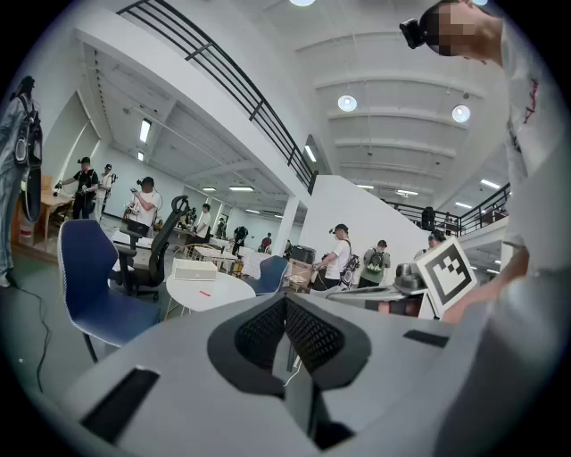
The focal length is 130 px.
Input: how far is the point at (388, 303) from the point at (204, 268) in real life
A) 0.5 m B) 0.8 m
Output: B) 0.8 m
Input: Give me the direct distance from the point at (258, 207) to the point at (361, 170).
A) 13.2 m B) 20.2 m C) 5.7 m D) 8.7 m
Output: C) 5.7 m
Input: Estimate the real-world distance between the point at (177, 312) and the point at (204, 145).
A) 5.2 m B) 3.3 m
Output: B) 3.3 m
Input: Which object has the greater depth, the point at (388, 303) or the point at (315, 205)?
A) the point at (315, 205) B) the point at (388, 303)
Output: A) the point at (315, 205)
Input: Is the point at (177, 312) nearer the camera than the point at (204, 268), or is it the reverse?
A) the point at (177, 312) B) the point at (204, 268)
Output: B) the point at (204, 268)
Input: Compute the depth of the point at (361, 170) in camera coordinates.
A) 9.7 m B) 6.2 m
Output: B) 6.2 m
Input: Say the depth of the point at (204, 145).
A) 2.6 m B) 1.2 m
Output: A) 2.6 m
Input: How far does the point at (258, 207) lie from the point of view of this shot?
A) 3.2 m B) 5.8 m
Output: B) 5.8 m
